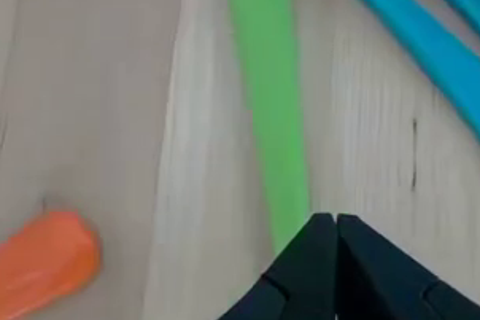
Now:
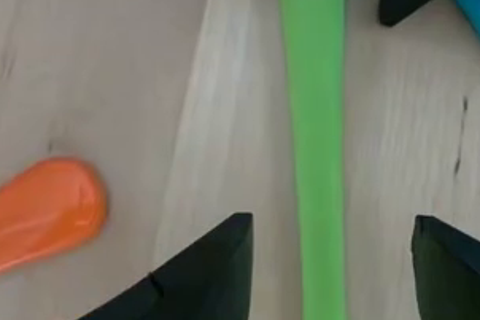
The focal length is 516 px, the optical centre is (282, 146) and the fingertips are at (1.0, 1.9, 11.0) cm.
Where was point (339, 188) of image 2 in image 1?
[307, 213]
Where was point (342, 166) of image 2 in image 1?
[309, 192]
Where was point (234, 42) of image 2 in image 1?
[201, 92]
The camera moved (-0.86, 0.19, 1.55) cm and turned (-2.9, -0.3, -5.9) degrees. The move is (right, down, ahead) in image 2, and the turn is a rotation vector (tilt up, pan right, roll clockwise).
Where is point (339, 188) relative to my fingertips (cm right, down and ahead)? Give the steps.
Same point in image 1: (307, 213)
Lens distortion: small
Without the rotation = (307, 213) rotated by (2.9, 0.3, 5.9) degrees = (304, 189)
Disparity in x = 304 - 339 = -35 px
Pixels from centre = 304 - 282 = 22 px
Depth = (focal length * move right - pixels from centre * move ahead) / disparity = (516 * (-0.86) - 22 * 1.55) / (-35) = (-443.76 - 34.1) / (-35) = -477.86 / (-35) = 13.7 cm
Right of the camera = (x - centre x) * depth / focal length = (339 - 282) * 13.7 / 516 = 1.5 cm
Down from the camera = (y - centre y) * depth / focal length = (188 - 146) * 13.7 / 516 = 1.1 cm
From the fingertips = (right, down, depth) - fingertips = (1.5, 1.1, 13.7) - (1.0, 1.9, 11.0) = (0.5, -0.8, 2.7) cm
Between the fingers? no
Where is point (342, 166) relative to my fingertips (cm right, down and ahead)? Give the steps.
Same point in image 1: (309, 192)
Lens distortion: small
Without the rotation = (309, 192) rotated by (2.9, 0.3, 5.9) degrees = (308, 168)
Disparity in x = 308 - 342 = -34 px
Pixels from centre = 308 - 282 = 26 px
Depth = (focal length * move right - pixels from centre * move ahead) / disparity = (516 * (-0.86) - 26 * 1.55) / (-34) = (-443.76 - 40.3) / (-34) = -484.06 / (-34) = 14.2 cm
Right of the camera = (x - centre x) * depth / focal length = (342 - 282) * 14.2 / 516 = 1.7 cm
Down from the camera = (y - centre y) * depth / focal length = (166 - 146) * 14.2 / 516 = 0.6 cm
From the fingertips = (right, down, depth) - fingertips = (1.7, 0.6, 14.2) - (1.0, 1.9, 11.0) = (0.7, -1.3, 3.2) cm
Between the fingers? no
